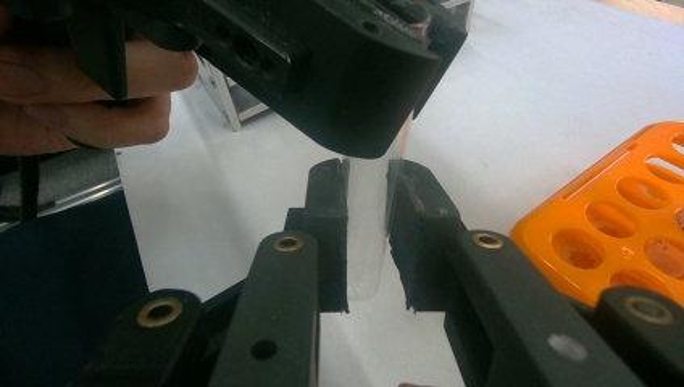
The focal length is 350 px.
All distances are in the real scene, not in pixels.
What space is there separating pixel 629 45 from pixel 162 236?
0.415m

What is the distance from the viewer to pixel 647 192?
0.485ft

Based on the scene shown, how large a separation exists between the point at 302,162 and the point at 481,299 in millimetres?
194

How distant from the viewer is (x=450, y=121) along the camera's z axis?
0.262 metres

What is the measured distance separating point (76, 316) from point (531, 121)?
0.321 meters

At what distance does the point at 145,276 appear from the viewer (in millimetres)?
192

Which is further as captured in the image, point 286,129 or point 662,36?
point 662,36

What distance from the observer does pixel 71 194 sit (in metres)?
1.146

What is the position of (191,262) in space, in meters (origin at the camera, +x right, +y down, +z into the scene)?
(-0.084, 0.039, 0.197)

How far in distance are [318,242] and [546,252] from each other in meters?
0.097

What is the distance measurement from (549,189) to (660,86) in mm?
157

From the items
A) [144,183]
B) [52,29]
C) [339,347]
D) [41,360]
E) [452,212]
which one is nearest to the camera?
[452,212]

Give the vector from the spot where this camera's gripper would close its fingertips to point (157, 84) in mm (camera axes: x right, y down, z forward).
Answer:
(-73, -45, 9)

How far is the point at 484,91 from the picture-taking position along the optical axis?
28.4 cm

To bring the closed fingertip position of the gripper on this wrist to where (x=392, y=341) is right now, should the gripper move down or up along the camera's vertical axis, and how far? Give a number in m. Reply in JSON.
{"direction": "down", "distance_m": 0.061}

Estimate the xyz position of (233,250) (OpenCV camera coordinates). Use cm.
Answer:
(-6.2, 3.3, 20.0)

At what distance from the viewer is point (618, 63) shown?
0.297 meters

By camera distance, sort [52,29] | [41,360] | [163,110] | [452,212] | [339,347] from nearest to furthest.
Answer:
[452,212], [52,29], [163,110], [339,347], [41,360]

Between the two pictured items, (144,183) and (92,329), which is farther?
(144,183)

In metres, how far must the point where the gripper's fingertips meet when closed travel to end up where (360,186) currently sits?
0.026

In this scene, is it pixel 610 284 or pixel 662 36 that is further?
pixel 662 36

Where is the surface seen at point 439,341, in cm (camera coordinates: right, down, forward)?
(4.5, 6.7, 16.0)

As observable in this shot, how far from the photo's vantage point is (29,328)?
0.654 ft

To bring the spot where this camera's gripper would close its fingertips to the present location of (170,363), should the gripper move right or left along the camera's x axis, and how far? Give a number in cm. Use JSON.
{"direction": "left", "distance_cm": 3.3}

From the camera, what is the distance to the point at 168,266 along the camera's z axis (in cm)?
19.6

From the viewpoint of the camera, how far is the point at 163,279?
0.191m

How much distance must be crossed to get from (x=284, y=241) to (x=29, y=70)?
9.8 centimetres
